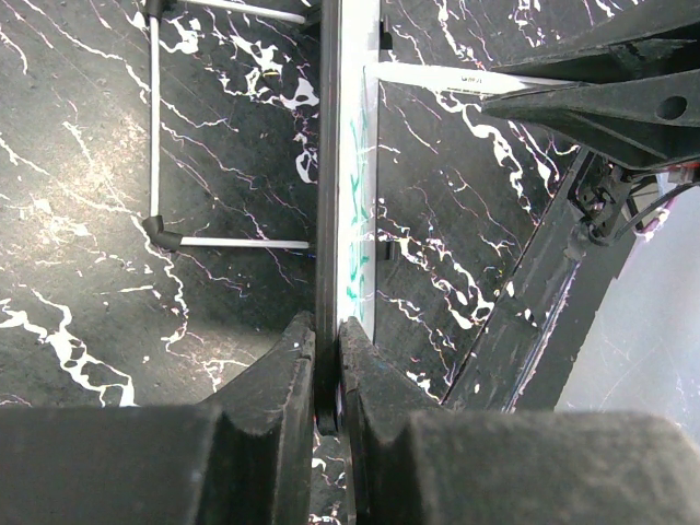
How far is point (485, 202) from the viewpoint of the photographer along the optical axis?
42.0 centimetres

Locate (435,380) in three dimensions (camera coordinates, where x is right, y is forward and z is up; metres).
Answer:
(0.069, 0.382, -0.095)

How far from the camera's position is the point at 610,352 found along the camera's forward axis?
50.7 centimetres

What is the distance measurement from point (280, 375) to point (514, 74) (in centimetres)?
18.2

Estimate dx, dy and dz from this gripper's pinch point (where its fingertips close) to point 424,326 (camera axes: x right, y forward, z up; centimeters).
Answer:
(6.7, 23.0, -3.2)

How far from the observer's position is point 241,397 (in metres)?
0.080

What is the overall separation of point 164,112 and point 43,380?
0.548 ft

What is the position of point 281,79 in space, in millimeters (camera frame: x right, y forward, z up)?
(-47, 324, 126)

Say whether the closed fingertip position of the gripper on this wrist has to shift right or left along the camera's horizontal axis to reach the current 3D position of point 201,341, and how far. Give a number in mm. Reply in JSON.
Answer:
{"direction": "left", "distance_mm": 84}

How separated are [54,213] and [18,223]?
0.058 feet

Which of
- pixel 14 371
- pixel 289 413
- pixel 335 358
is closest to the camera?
pixel 289 413

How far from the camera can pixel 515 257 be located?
0.437 m

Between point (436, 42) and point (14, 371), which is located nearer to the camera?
point (14, 371)

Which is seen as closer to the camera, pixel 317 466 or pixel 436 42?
pixel 317 466

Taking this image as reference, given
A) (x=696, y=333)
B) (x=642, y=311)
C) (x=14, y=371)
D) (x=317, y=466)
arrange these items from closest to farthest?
(x=14, y=371) → (x=317, y=466) → (x=642, y=311) → (x=696, y=333)

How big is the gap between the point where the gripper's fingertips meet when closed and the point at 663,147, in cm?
15.8

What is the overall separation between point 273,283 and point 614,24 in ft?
0.744

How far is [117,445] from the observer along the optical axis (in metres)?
0.031

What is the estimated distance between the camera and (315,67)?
1.110 feet

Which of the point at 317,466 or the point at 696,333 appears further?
the point at 696,333

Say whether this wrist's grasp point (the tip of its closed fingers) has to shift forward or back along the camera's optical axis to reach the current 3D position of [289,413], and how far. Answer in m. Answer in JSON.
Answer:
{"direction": "back", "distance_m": 0.077}

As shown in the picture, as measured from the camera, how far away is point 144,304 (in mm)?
272

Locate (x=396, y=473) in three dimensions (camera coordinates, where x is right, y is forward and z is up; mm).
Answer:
(4, 38, -17)

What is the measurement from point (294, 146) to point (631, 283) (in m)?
0.421

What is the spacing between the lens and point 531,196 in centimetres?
45.2

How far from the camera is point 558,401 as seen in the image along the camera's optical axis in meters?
0.459

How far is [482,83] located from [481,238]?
0.721 ft
